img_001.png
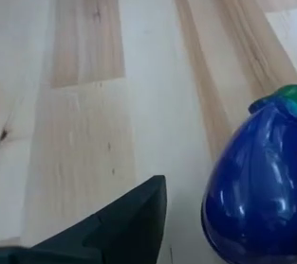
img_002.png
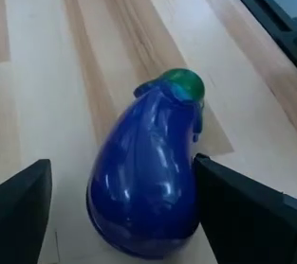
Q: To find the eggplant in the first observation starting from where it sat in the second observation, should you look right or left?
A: right
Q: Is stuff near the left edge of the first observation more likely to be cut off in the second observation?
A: yes
